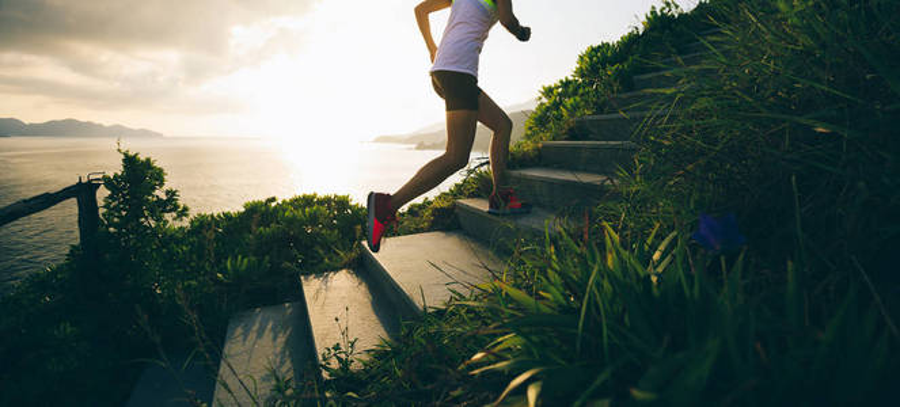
How far from the camera would you say the pink running shoe located at <378, 219> is? 1.61m
For a two-finger grasp, how wide is the purple flower located at <718, 234>? 0.08m
To pick up the pink running shoe located at <378, 219>, how wide is it across? 0.10m
What's the z-distance of the purple flower located at <718, 234> from the camera? 0.66m
